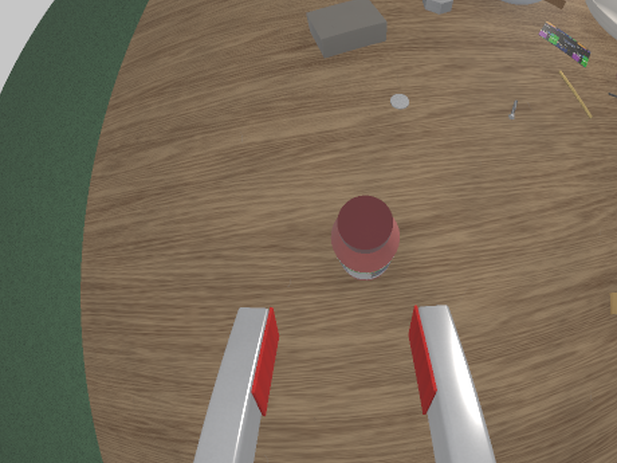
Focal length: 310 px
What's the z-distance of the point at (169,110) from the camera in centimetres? 36.1 centimeters
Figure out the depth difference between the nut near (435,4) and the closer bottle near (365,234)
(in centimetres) 15.5 centimeters
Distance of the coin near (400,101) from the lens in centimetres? 30.4 centimeters
